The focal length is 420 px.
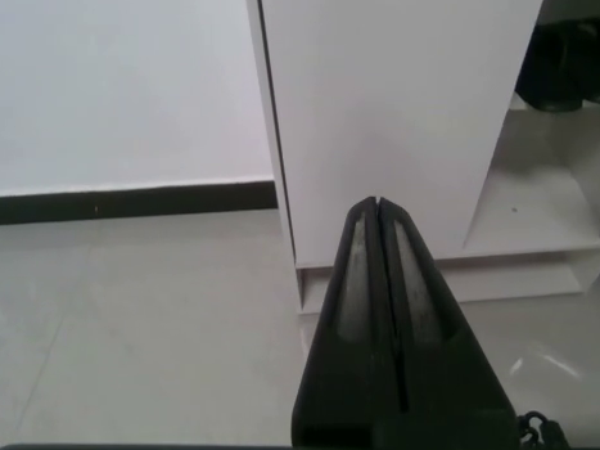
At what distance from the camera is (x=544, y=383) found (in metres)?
0.511

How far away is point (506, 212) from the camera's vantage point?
1.754ft

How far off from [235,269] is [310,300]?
13.2cm

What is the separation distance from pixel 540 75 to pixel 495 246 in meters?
0.204

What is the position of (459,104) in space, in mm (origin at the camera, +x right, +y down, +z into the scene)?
(138, -104, 353)

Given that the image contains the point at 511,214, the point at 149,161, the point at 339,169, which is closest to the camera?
the point at 339,169

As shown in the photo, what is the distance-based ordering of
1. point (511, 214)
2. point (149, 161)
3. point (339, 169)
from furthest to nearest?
1. point (149, 161)
2. point (511, 214)
3. point (339, 169)

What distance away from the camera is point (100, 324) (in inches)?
23.95

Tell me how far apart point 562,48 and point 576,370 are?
40.4 centimetres

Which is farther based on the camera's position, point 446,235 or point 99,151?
point 99,151

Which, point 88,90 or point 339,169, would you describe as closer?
point 339,169

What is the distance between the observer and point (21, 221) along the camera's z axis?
0.724 m

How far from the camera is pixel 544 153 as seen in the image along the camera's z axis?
0.593 m

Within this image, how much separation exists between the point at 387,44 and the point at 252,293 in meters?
0.412

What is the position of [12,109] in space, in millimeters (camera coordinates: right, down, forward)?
(-385, -154, 602)

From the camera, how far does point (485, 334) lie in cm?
56.2

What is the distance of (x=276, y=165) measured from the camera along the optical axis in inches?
15.44

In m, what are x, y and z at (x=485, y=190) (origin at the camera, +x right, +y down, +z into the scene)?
(0.256, -0.048, 0.561)

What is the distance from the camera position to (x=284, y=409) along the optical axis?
51.6 centimetres

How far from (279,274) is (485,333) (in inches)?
12.18

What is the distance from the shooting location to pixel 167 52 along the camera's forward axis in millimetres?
548

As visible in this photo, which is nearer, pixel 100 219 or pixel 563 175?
pixel 563 175

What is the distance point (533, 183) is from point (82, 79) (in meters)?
0.622
